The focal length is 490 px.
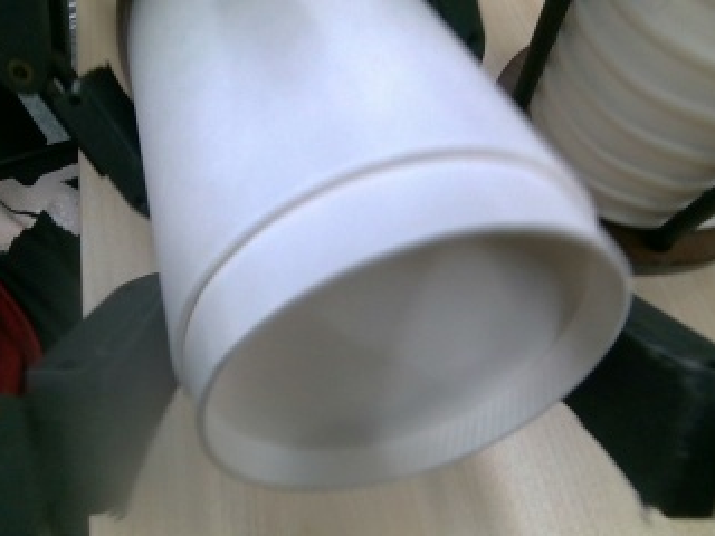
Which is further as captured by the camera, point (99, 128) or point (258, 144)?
point (99, 128)

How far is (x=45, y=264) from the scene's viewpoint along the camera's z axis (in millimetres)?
264

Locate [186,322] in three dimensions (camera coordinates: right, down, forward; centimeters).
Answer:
(-2.1, 0.7, 5.9)

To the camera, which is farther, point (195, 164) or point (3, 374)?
point (3, 374)

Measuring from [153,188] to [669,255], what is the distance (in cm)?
16.5

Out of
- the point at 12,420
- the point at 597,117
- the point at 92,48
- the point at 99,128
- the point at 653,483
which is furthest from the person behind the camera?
the point at 92,48

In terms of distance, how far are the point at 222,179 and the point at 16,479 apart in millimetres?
39

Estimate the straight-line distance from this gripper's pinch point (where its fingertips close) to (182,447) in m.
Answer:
0.097

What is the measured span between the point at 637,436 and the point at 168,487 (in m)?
0.144

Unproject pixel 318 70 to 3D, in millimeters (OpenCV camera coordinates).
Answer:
(-5, -26, 64)

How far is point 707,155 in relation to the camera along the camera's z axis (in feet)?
0.429

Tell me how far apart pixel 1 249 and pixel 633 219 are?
0.306m

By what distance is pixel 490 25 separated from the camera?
22.1cm

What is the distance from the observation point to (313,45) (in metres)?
0.067

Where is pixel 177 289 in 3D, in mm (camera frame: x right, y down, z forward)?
(-23, 3, 61)

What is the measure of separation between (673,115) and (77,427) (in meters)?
0.142

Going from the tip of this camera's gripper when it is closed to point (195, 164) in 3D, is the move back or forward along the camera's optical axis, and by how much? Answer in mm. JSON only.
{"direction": "back", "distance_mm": 48}

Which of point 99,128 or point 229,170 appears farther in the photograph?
point 99,128

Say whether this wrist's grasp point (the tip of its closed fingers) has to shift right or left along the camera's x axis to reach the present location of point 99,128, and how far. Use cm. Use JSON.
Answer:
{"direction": "left", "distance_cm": 5.7}

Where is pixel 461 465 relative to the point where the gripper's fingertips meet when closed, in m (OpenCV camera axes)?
(0.033, 0.057, 0.045)

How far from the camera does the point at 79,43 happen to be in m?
0.227

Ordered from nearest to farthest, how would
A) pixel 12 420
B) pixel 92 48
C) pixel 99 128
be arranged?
pixel 12 420
pixel 99 128
pixel 92 48

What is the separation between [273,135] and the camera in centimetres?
6.0

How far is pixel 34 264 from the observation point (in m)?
0.262

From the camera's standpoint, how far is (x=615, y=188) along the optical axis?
0.506 ft

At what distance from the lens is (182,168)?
6.7 centimetres
